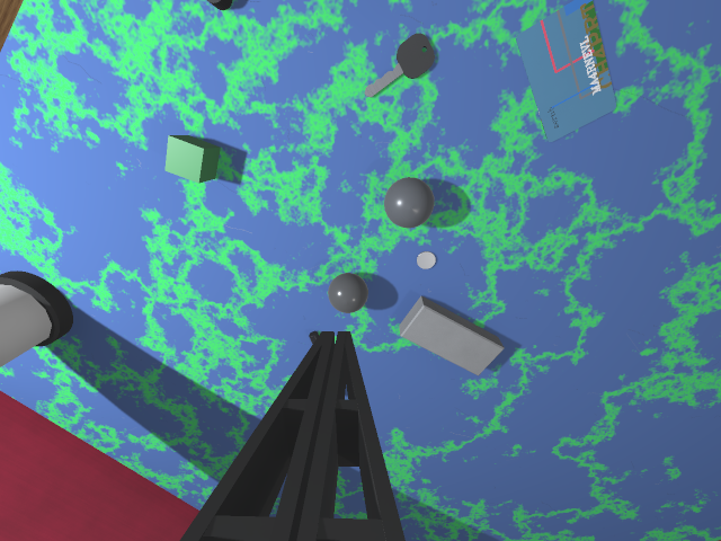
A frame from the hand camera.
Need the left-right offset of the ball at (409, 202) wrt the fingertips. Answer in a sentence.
With respect to the gripper tips, the lateral displacement of the ball at (409, 202) is 41 mm right.
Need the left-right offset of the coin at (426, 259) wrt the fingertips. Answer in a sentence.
With respect to the gripper tips, the lateral displacement of the coin at (426, 259) is 67 mm right.
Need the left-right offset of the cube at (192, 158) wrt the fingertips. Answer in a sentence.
With respect to the gripper tips, the lateral displacement of the cube at (192, 158) is 137 mm left.
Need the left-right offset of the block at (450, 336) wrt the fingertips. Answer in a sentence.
With respect to the gripper tips, the lateral displacement of the block at (450, 336) is 94 mm right.
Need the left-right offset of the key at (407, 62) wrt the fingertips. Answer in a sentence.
With respect to the gripper tips, the lateral displacement of the key at (407, 62) is 38 mm right.
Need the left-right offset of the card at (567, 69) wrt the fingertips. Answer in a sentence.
With respect to the gripper tips, the lateral displacement of the card at (567, 69) is 162 mm right.
